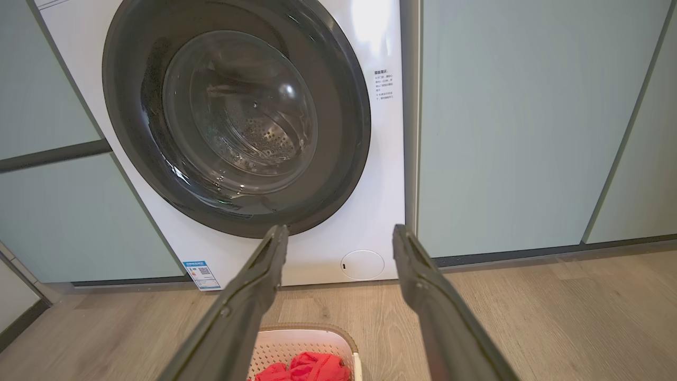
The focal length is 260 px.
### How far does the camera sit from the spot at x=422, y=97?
roughly 48.7 centimetres

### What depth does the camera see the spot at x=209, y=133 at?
roughly 53.8 centimetres

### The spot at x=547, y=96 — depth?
roughly 48.4 centimetres

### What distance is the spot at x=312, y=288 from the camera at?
roughly 75.3 centimetres

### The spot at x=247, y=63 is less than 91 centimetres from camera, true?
yep

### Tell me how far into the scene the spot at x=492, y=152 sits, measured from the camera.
roughly 53.7 centimetres

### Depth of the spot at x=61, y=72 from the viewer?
roughly 47.3 centimetres

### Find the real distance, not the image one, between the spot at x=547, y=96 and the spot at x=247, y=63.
roughly 56.5 centimetres

